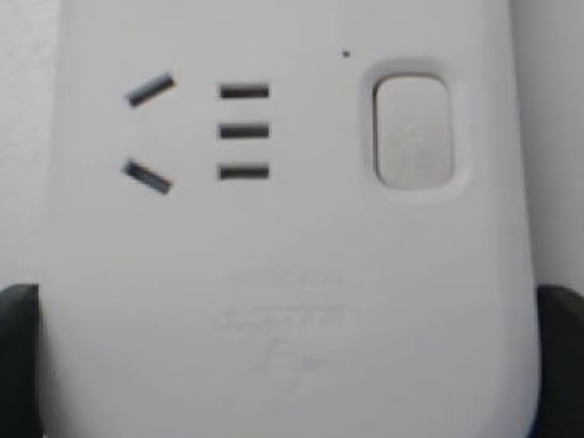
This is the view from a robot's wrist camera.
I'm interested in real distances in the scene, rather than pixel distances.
| measured distance point (x=559, y=370) to point (x=119, y=101) | 74 millimeters |
| point (x=42, y=168) vs point (x=183, y=418) farther | point (x=42, y=168) |
| point (x=232, y=382) depth (from camera) | 107 millimeters |
| camera depth of point (x=576, y=125) | 146 millimeters |
| point (x=559, y=370) z distance from camera | 115 millimeters |
| point (x=119, y=101) observed depth | 115 millimeters |
| point (x=154, y=143) observed depth | 113 millimeters |
| straight-line distance point (x=183, y=418) to point (x=232, y=382) | 8 millimeters |
